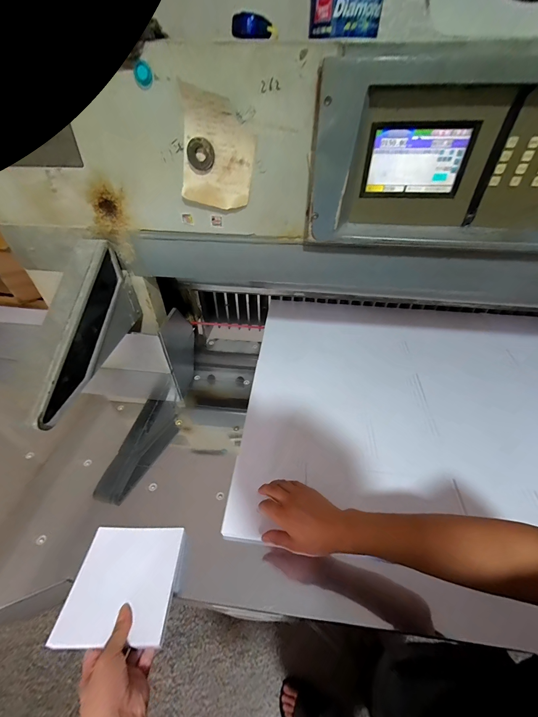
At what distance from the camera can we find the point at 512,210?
54.3 centimetres

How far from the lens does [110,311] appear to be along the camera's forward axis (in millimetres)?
633

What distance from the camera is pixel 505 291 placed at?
678 mm

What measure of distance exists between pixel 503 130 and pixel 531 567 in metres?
0.588

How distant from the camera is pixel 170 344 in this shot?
0.944 metres

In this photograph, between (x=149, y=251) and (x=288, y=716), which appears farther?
(x=288, y=716)

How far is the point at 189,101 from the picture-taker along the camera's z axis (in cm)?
44.6

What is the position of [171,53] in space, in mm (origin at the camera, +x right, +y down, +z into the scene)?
(-152, -475, 438)

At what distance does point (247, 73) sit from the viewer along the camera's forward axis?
43.7 cm

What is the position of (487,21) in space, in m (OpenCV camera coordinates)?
(0.281, -0.432, 0.361)

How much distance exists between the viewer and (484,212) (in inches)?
21.81

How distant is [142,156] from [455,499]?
0.881 m

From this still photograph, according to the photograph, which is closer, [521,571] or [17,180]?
[521,571]

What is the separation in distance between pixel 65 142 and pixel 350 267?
2.003ft

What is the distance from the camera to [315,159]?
0.484 m

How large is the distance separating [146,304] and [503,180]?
0.802 meters

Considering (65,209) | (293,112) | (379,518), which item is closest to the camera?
(379,518)

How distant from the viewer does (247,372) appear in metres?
1.113

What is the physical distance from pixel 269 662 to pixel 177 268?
1340mm

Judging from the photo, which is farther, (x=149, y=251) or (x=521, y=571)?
(x=149, y=251)

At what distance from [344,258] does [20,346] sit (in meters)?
1.016

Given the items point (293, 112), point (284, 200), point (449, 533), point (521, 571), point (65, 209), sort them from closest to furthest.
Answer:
point (521, 571)
point (449, 533)
point (293, 112)
point (284, 200)
point (65, 209)

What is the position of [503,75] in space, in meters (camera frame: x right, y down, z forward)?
(0.314, -0.378, 0.377)
